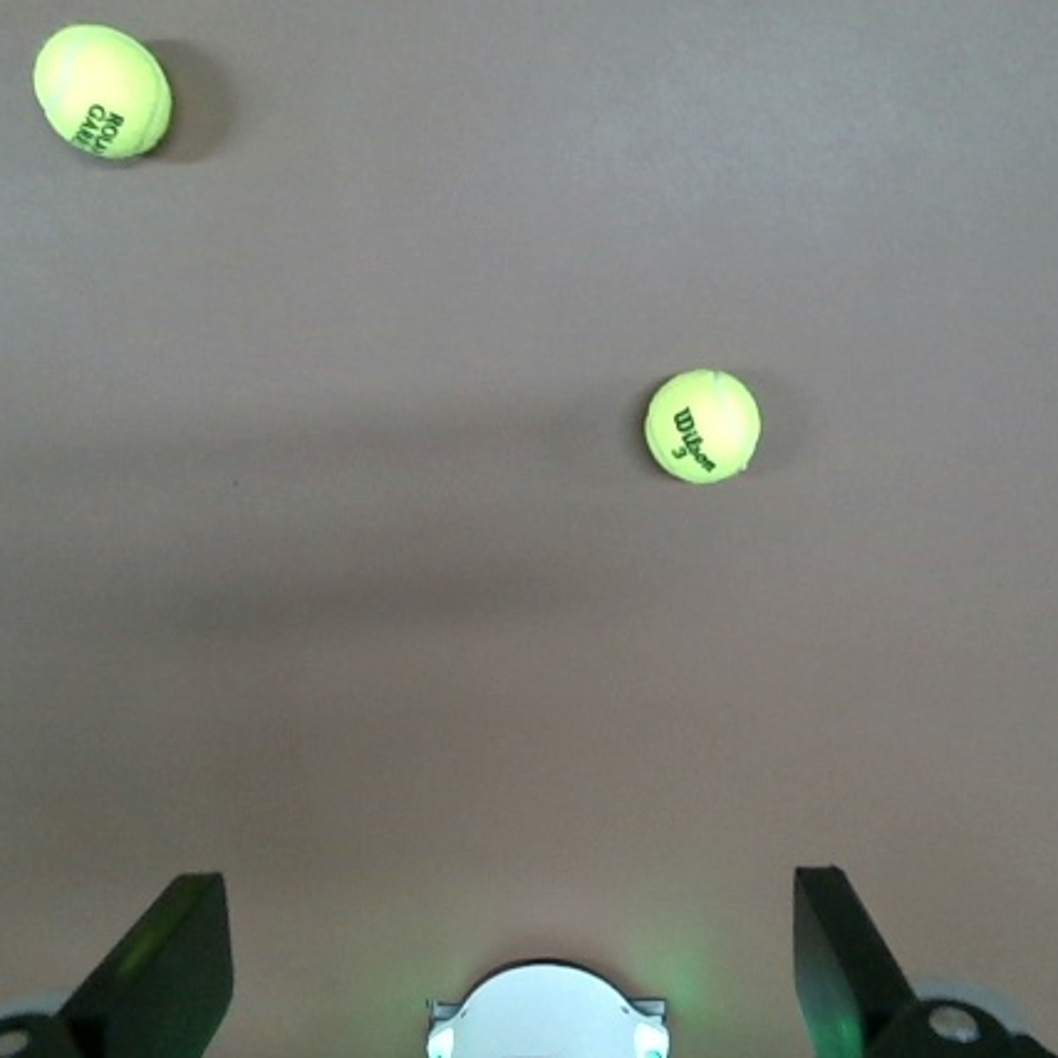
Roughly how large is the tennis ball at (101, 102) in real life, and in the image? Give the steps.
Actual size ≈ 6.7 cm
Endpoints: (101, 26), (101, 154)
Size in the image = 154 − 26 = 128 px
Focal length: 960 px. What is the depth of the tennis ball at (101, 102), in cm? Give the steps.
Depth = focal length × actual size ÷ size in the image = 960 × 6.7 ÷ 128 = 50.2 cm
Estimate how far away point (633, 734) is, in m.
0.680
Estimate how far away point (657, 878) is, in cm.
71.4
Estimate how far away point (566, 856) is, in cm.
71.2
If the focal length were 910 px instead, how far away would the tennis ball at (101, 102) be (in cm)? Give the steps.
Depth = focal length × actual size ÷ size in the image = 910 × 6.7 ÷ 128 = 47.6 cm
